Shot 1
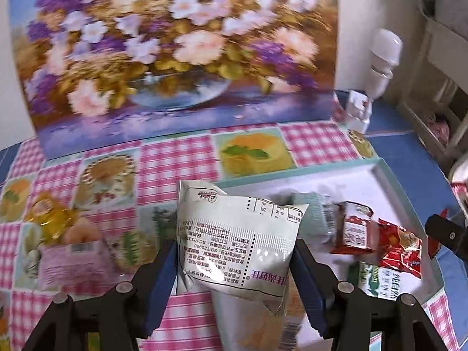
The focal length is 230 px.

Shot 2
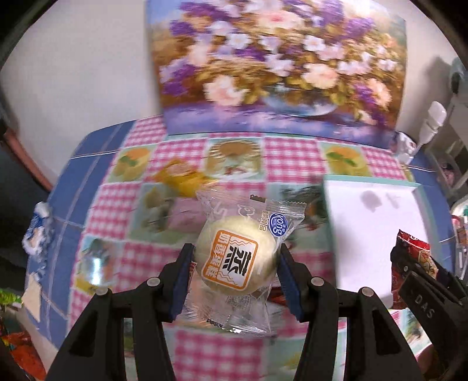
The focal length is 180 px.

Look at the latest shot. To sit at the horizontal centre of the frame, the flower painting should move left.
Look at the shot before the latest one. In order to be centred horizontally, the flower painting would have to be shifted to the right.
